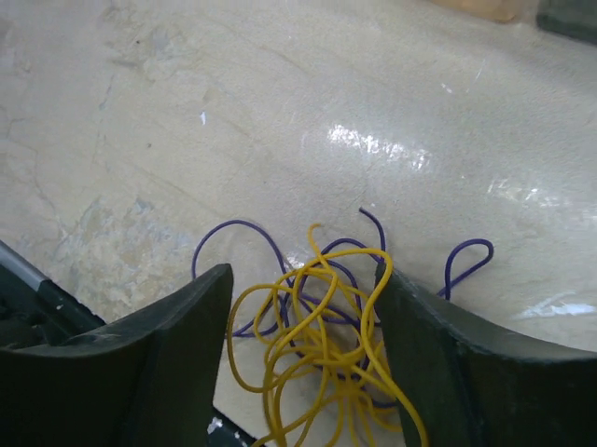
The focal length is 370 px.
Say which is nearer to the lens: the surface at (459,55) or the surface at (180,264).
the surface at (459,55)
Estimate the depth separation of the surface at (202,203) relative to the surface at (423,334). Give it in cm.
11.6 centimetres
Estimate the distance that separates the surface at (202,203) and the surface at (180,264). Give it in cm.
3.8 centimetres
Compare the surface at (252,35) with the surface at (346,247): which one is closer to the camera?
the surface at (346,247)
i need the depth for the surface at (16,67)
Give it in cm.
29.6 centimetres
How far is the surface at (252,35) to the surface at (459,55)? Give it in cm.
11.0 centimetres
